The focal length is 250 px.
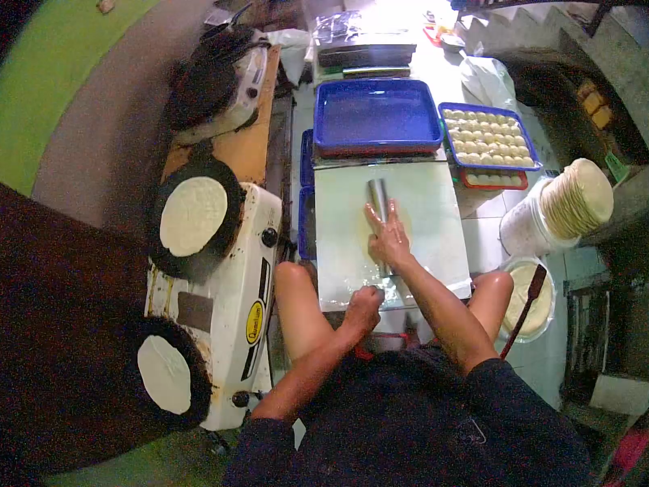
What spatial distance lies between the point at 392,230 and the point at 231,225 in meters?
0.395

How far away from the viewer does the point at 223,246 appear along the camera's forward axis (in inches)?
23.40

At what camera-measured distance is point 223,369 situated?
534mm

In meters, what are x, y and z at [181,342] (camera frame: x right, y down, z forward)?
(-0.388, 0.263, 0.552)

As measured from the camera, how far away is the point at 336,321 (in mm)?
554

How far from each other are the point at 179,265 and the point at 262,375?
1.230 ft

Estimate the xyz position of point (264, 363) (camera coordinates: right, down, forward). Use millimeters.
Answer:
(-168, 325, 615)

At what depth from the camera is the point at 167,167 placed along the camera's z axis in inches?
25.87

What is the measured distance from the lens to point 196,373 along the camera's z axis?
1.735 ft

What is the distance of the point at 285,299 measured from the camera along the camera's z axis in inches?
24.16

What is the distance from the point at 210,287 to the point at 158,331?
234 mm

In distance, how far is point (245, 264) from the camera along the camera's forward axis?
59.1cm

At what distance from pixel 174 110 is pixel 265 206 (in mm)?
562

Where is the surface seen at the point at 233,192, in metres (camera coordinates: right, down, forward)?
(-0.245, -0.136, 0.625)

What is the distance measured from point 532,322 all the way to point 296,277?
76.6 cm

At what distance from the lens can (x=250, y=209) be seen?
620mm

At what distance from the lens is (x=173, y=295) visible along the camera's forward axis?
58.6 cm
